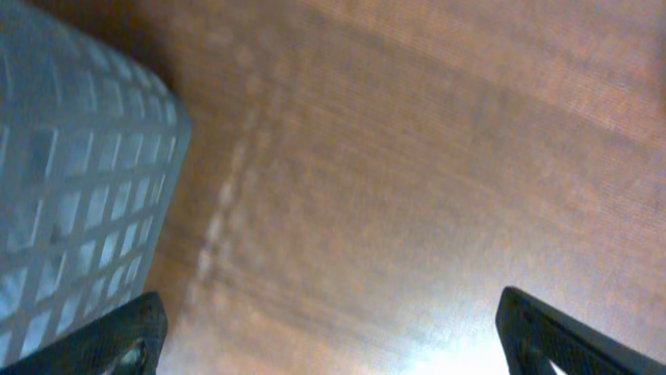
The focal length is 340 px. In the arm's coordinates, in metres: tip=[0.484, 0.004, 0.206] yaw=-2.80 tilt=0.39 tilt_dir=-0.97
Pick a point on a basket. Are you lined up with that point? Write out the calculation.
Basket: pixel (73, 188)
Where the gripper would land: (356, 208)
Offset right in the image ≈ -0.144 m
Offset up in the image ≈ 0.027 m
Image right, in the arm's axes = (cos(yaw), sin(yaw)) = (cos(-2.80), sin(-2.80)) = (-0.942, -0.335)
Image up, in the arm's axes = (-sin(yaw), cos(yaw)) = (0.335, -0.942)
Move = offset right * image right + offset up * image up = -0.144 * (-0.942, -0.335) + 0.027 * (0.335, -0.942) = (0.145, 0.023) m
Target = tip + move = (0.484, 0.004) + (0.145, 0.023) = (0.629, 0.027) m
Distance to move = sqrt(0.145^2 + 0.023^2) = 0.147 m
Lined up (within 0.02 m)? 0.147 >= 0.02, so no
